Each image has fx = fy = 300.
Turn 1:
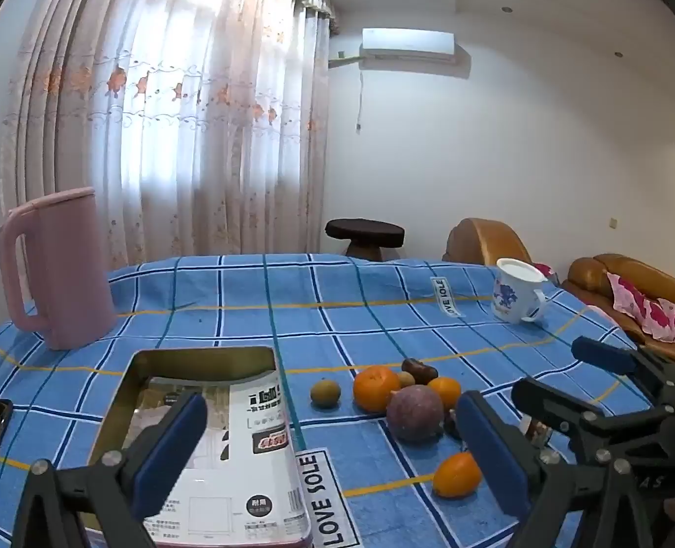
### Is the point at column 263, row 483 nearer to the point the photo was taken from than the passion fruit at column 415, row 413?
yep

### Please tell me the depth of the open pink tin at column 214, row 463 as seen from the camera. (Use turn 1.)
~18.9 centimeters

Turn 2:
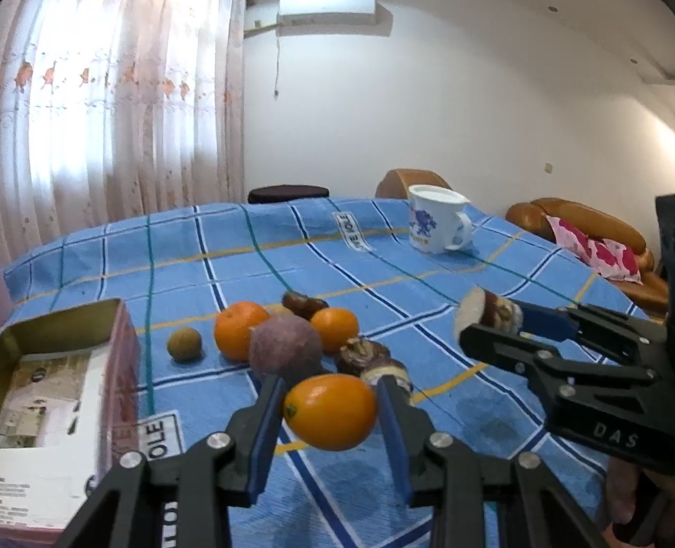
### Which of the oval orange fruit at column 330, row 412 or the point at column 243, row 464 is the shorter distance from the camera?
the point at column 243, row 464

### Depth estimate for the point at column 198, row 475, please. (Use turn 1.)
~17.5 centimeters

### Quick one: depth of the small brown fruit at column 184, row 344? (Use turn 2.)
~20.4 centimeters

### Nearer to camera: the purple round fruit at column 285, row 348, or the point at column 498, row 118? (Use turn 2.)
the purple round fruit at column 285, row 348

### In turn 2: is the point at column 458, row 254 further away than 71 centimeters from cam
nope

